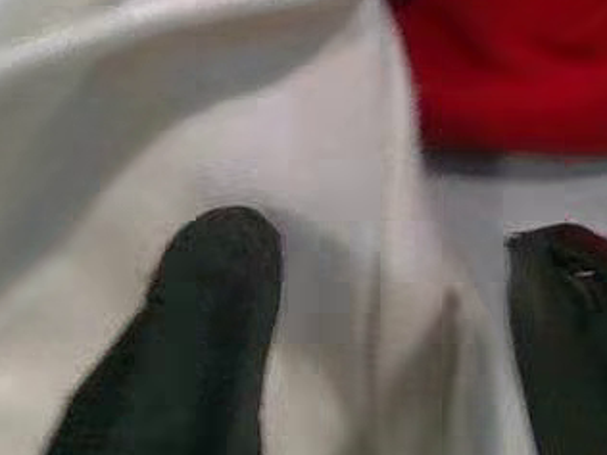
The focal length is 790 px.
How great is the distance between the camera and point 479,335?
12.3 centimetres

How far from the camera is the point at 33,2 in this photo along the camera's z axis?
106 mm

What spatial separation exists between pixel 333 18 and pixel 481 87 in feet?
0.132

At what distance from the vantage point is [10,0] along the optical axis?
0.104m

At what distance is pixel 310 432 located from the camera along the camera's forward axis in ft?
0.386

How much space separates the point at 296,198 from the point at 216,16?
2.9cm

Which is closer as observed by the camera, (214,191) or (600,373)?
(600,373)

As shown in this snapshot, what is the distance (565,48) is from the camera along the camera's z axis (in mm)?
146

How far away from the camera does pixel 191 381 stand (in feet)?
0.225

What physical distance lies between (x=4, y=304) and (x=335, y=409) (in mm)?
58

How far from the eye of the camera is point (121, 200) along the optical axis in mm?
124

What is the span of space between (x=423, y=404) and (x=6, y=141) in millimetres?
70

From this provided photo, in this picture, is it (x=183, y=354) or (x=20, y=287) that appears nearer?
(x=183, y=354)

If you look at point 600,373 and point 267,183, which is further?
point 267,183

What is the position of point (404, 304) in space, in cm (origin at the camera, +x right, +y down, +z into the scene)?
(1.5, 1.2, 11.6)

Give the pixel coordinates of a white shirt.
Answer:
[87, 112]

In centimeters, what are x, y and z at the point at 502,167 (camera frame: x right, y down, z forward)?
(3.8, -1.1, 14.7)

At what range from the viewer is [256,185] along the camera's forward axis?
0.117m
